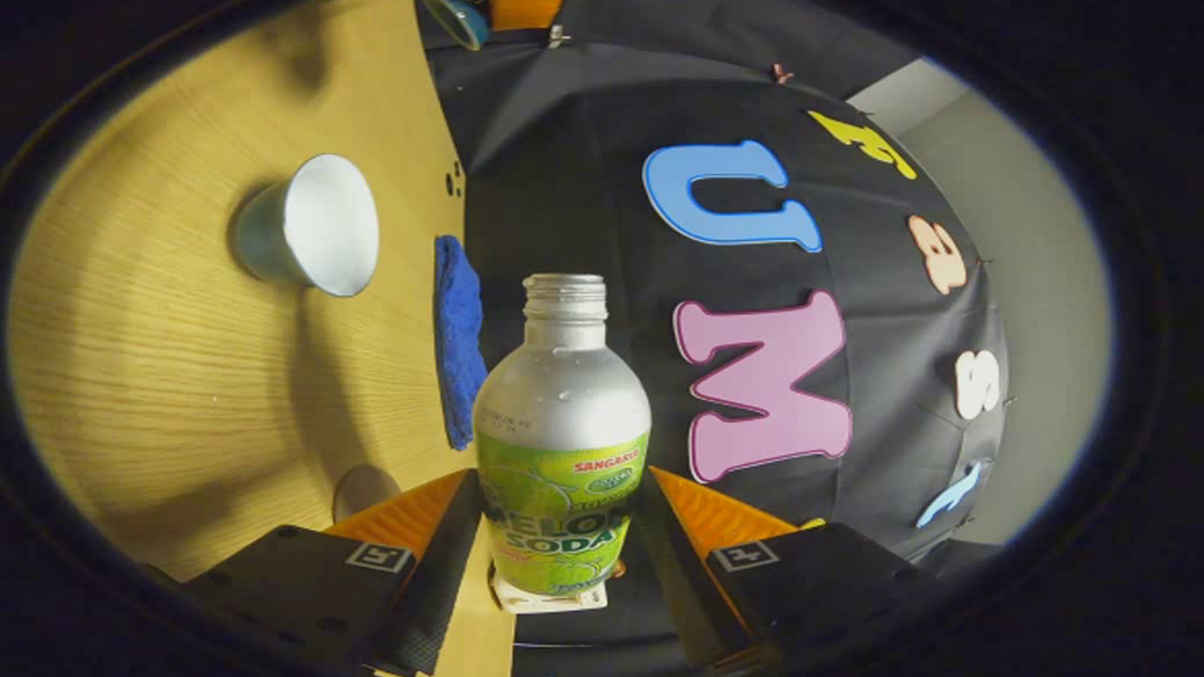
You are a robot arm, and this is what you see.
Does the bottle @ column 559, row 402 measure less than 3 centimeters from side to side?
No
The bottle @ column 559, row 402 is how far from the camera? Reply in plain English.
I'd estimate 10.5 centimeters.
